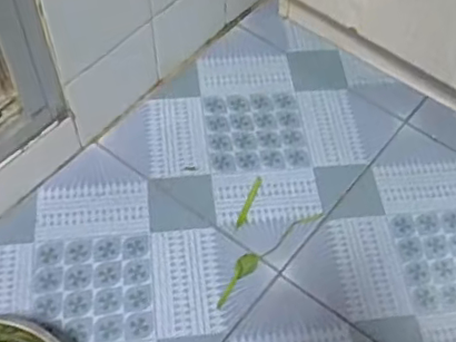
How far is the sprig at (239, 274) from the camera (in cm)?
71.7
